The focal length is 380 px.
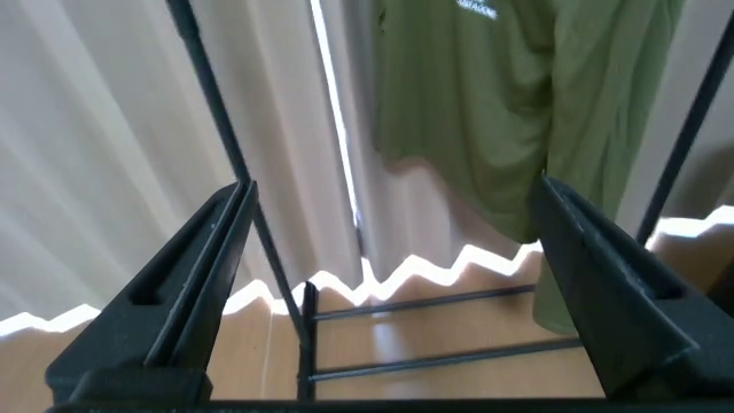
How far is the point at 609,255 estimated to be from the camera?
0.11m

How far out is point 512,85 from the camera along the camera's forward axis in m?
0.47

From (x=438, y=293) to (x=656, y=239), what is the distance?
0.62 meters

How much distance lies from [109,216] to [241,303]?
40.8 cm

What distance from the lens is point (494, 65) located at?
1.593 ft

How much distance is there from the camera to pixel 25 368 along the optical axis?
104.5cm

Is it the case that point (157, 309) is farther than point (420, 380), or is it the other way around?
point (420, 380)

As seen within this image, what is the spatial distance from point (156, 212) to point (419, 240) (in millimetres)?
663

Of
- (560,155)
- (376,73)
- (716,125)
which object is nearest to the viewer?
(560,155)

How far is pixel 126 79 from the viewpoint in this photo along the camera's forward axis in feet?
2.22

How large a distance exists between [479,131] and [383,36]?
0.23 metres

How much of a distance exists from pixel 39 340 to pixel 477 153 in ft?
4.36

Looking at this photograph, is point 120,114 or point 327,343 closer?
point 120,114

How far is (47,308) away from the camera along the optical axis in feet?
3.59

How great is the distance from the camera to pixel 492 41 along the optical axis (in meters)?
0.47

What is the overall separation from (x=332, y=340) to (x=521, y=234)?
56.6 cm

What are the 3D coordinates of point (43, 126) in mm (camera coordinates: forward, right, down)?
(751, -627, -152)

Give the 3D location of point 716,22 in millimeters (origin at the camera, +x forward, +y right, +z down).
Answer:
(689, 660, -332)

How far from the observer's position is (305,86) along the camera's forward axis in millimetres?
706

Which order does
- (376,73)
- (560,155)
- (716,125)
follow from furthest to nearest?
1. (716,125)
2. (376,73)
3. (560,155)

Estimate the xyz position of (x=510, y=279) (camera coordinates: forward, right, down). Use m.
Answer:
(1.006, 0.408, 0.204)

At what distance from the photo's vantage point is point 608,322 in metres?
0.11

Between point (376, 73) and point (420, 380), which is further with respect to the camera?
point (420, 380)
